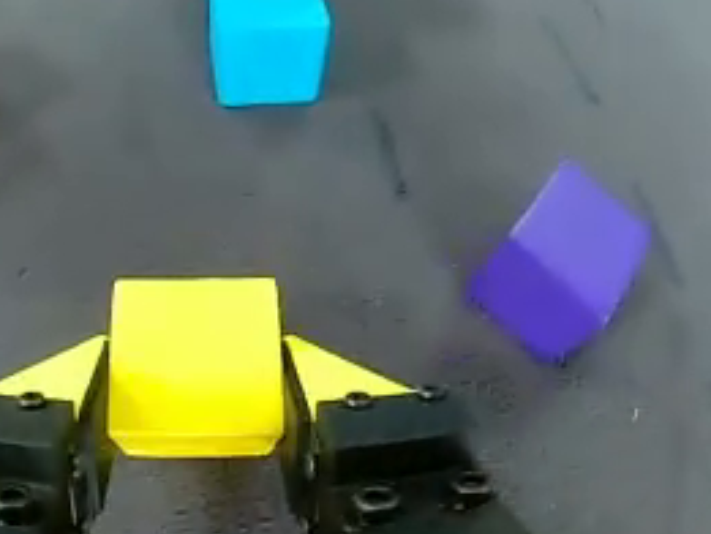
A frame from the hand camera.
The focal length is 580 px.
Q: I wonder if the point at (336, 151) is further away from the camera than the point at (369, 420). Return a boolean.
A: true
Q: Which has the lower depth value, the point at (622, 134) or the point at (69, 200)?
A: the point at (69, 200)
Q: how far away is the point at (224, 350) from the camera in this shot
A: around 4.0 inches
Q: How much distance separates the camera from the point at (608, 469)?
A: around 5.2 inches
Q: If I'm looking through this camera, how far away is the point at (657, 328)?
A: around 6.0 inches
Q: What's the 3D distance the point at (622, 134) to the point at (657, 328)?
A: around 2.8 inches
